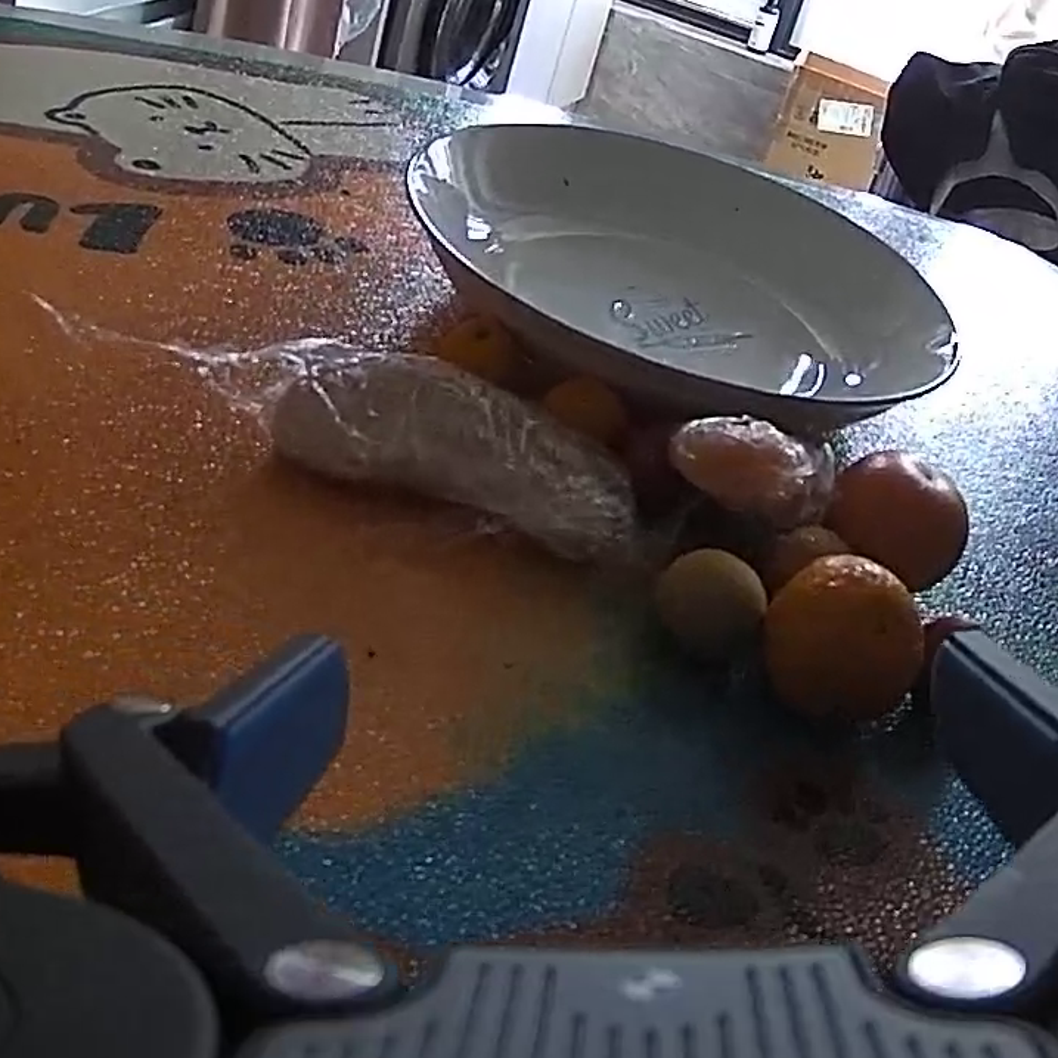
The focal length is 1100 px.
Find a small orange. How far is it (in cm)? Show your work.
Position in the image: (844, 626)
Opposite edges: (844, 555), (844, 717)
Apparent size = 717 − 555 = 162 px
Real size ≈ 3.8 cm
Distance = focal length × real size ÷ apparent size = 1100 × 3.8 ÷ 162 = 25.8 cm
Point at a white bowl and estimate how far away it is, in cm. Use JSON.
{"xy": [688, 279], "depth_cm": 43.7}
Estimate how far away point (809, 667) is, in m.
0.240
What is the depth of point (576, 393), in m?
0.307
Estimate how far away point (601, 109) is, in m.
2.965
